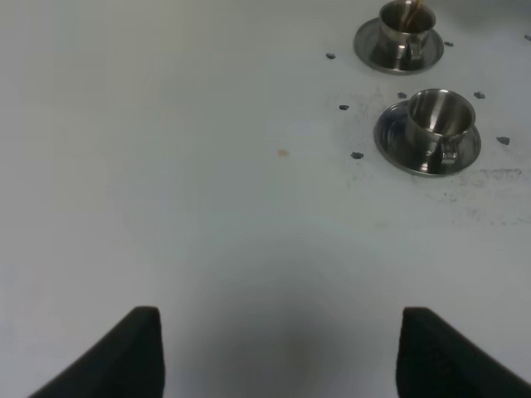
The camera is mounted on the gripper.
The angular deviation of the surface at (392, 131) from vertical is 64°.
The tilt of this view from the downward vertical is 35°.
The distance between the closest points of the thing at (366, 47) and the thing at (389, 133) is 1.9 inches.
